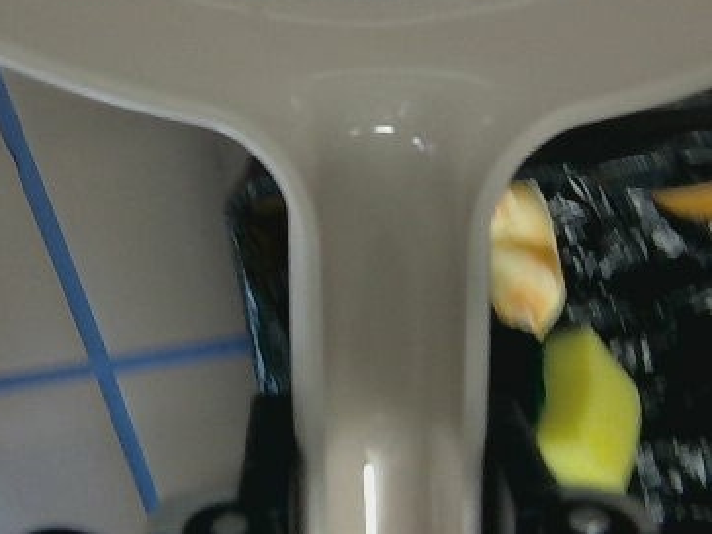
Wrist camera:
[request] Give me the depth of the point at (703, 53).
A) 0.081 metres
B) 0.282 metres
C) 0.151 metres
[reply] C
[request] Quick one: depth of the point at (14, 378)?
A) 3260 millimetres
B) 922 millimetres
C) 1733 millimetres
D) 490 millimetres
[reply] D
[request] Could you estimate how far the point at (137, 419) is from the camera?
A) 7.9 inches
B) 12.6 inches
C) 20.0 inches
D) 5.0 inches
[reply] C
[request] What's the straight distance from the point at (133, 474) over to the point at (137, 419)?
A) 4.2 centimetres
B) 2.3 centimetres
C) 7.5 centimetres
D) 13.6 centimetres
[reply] A
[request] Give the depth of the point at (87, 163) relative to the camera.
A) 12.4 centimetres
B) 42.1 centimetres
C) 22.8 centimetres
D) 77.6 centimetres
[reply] B
